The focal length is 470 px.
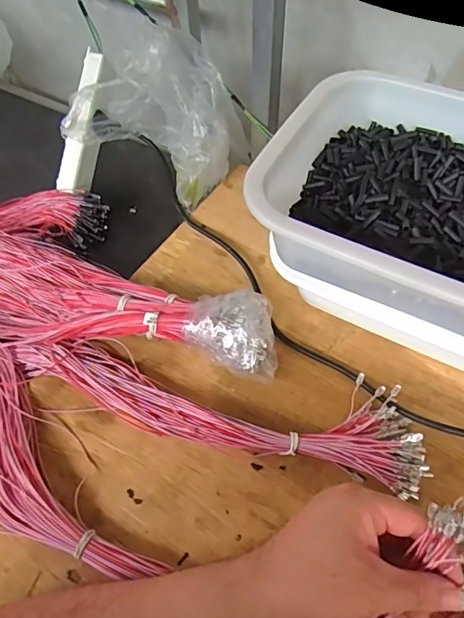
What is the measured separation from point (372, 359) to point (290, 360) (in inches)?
3.13

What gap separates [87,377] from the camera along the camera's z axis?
0.442 meters

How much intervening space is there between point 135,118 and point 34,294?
0.885ft

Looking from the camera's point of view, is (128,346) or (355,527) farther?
(128,346)

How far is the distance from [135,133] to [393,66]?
332 mm

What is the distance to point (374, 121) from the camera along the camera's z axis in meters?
0.475

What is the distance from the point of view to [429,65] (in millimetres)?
506

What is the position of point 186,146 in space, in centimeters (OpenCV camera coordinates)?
(-5.4, -19.5, 57.0)

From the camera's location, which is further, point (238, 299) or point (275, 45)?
point (275, 45)

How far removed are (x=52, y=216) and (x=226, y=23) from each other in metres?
0.340

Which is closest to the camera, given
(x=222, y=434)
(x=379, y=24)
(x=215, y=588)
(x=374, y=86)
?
(x=215, y=588)

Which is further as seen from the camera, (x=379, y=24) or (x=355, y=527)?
(x=379, y=24)

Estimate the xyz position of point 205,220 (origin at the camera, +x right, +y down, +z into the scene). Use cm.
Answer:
(-3.2, -10.8, 57.8)

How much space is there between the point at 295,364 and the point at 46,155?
59.6cm

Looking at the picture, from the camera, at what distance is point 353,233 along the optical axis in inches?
15.58

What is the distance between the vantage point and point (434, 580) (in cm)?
29.6

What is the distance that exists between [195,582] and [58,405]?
225mm

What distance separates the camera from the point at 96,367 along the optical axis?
449mm

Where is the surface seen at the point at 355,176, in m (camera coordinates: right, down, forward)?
(0.113, -0.121, 0.432)

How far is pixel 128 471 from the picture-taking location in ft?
1.361

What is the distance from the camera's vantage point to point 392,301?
367mm

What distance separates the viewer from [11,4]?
2.547 ft

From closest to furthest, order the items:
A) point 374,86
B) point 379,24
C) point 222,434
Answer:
point 222,434
point 374,86
point 379,24
